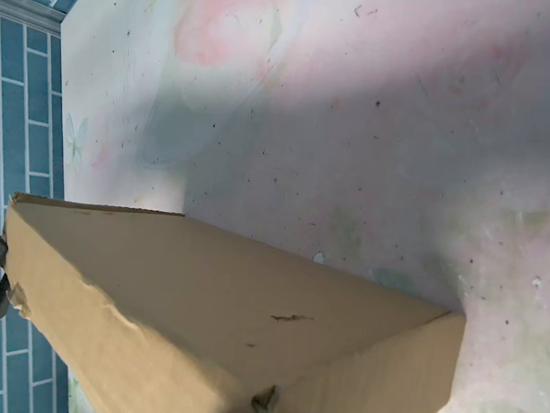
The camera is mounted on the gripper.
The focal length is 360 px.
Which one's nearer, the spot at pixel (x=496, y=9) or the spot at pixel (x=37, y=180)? spot at pixel (x=496, y=9)
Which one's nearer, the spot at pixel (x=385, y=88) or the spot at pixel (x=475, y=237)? spot at pixel (x=475, y=237)
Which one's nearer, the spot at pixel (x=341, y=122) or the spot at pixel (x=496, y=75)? spot at pixel (x=496, y=75)
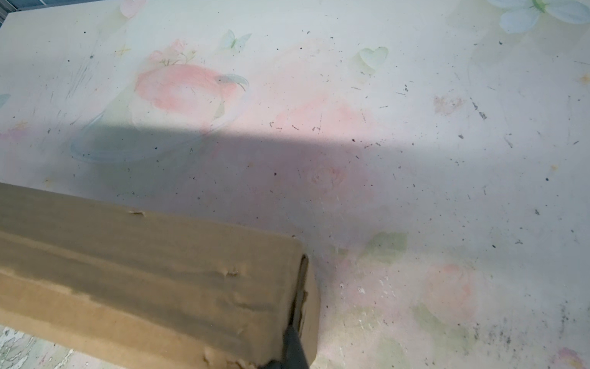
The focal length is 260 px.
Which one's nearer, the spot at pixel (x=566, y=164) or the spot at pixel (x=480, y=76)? spot at pixel (x=566, y=164)
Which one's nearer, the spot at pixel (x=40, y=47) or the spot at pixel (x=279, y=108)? spot at pixel (x=279, y=108)
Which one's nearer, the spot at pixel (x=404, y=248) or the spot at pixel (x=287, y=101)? spot at pixel (x=404, y=248)
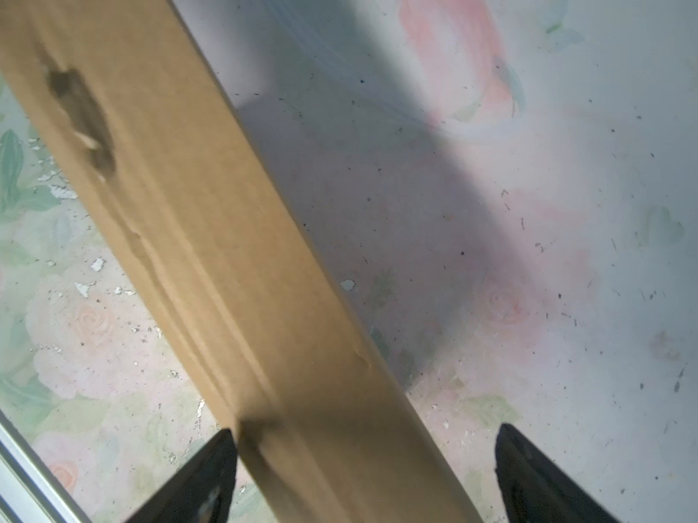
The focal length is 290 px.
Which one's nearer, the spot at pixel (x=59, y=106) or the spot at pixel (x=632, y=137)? spot at pixel (x=59, y=106)
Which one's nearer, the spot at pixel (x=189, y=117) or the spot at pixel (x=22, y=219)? spot at pixel (x=189, y=117)
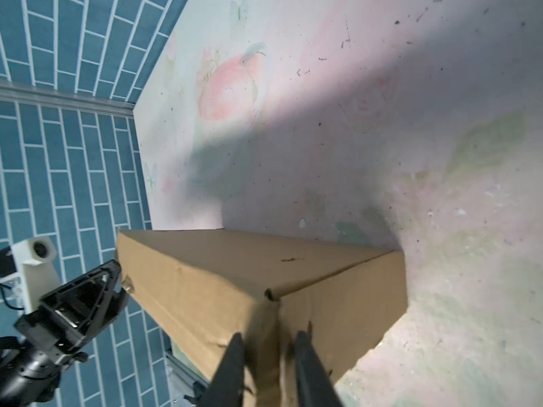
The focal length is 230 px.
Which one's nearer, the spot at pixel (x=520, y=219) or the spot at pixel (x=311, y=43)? spot at pixel (x=520, y=219)
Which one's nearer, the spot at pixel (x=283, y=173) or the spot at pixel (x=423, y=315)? spot at pixel (x=423, y=315)
